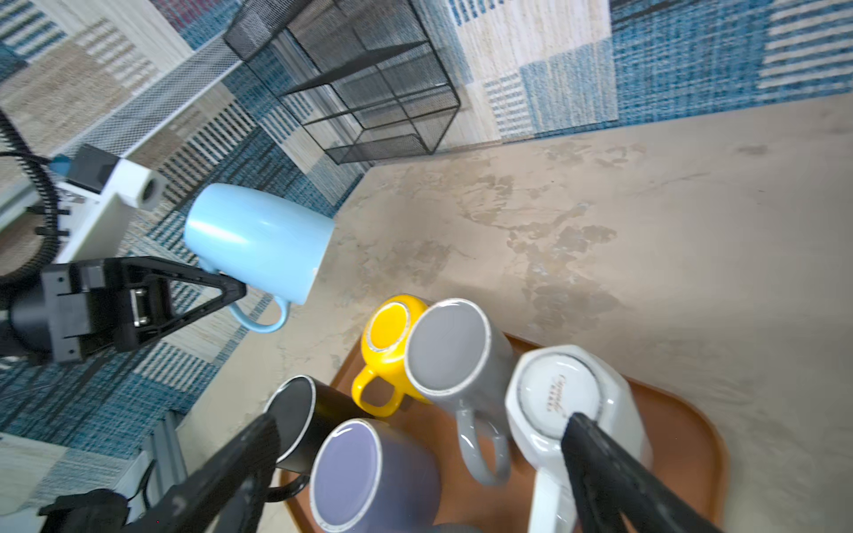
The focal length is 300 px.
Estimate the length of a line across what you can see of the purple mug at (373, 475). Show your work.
Real size ≈ 11.3 cm
Edge pixels: (311, 475), (438, 475)
Apparent size = 438 - 311 = 127 px
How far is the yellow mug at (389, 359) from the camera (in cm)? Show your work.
Real size ≈ 12.2 cm
Edge pixels: (388, 299), (391, 414)
Apparent size = sqrt((391 - 388)^2 + (414 - 299)^2) = 115 px
Distance = focal length * real size / apparent size = 300 * 12.2 / 115 = 31.8 cm
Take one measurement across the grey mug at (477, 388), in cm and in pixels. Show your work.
Real size ≈ 12.6 cm
Edge pixels: (426, 310), (509, 437)
Apparent size = sqrt((509 - 426)^2 + (437 - 310)^2) = 152 px
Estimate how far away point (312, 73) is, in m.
0.695
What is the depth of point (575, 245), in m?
0.356
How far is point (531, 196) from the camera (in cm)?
44.1
